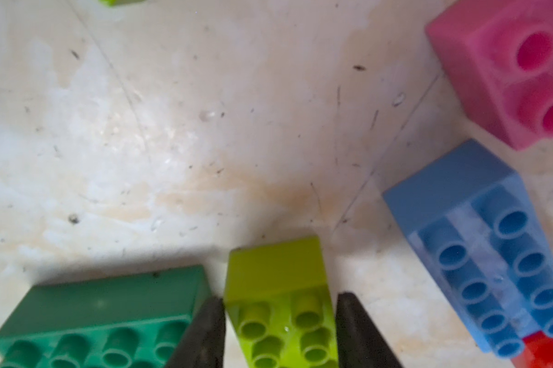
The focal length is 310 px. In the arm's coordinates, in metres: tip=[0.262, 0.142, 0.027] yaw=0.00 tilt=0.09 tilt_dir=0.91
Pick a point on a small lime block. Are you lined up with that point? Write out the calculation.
Small lime block: pixel (276, 271)
Where the gripper would land: (278, 323)
Offset right in the image ≈ 0.000 m
Offset up in the image ≈ 0.014 m
Image right, in the arm's axes = (cos(yaw), sin(yaw)) = (cos(0.00), sin(0.00)) = (1.000, 0.000)
Image up, in the arm's axes = (-sin(yaw), cos(yaw)) = (0.000, 1.000)
Move = offset right × image right + offset up × image up = 0.000 × (1.000, 0.000) + 0.014 × (0.000, 1.000) = (0.000, 0.014) m
New position = tip + move = (0.262, 0.142) + (0.000, 0.014) = (0.262, 0.156) m
Distance to move = √(0.000² + 0.014²) = 0.014 m
Lined up (within 0.02 m)? 0.014 < 0.02, so yes
